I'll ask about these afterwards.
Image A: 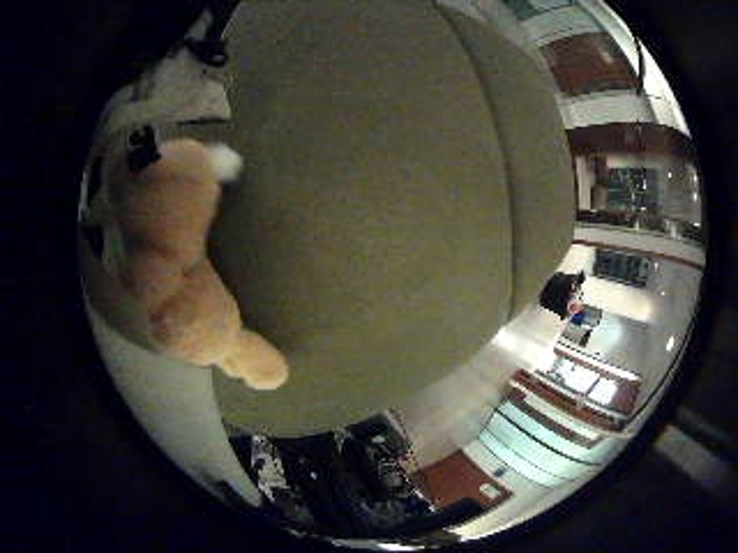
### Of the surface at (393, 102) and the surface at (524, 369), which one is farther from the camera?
surface at (524, 369)

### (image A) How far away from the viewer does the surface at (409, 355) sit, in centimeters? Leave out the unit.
18.6

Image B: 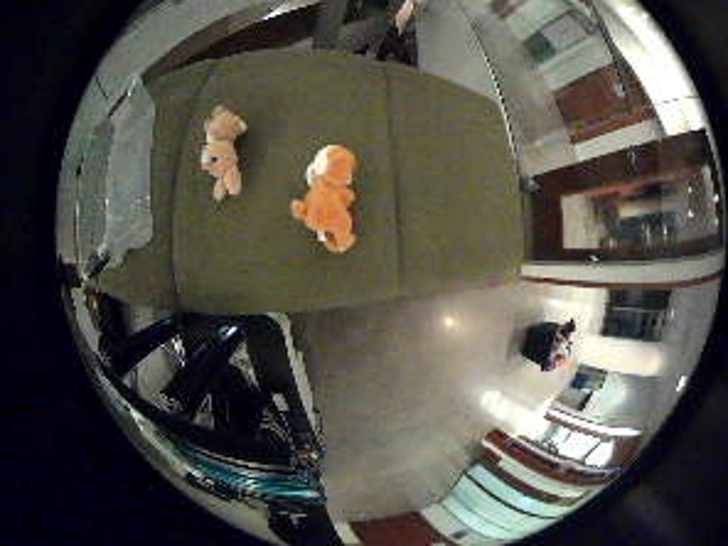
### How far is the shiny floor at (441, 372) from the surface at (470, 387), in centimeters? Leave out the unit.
43.4

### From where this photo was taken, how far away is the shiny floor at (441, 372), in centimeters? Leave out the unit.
113.4

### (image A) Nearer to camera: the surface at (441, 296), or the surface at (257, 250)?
surface at (257, 250)

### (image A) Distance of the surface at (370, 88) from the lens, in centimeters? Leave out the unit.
13.1

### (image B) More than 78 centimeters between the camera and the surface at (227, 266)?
no

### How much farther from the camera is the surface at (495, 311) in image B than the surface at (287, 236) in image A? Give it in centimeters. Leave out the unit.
107.3

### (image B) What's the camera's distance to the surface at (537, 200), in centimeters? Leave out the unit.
110.5

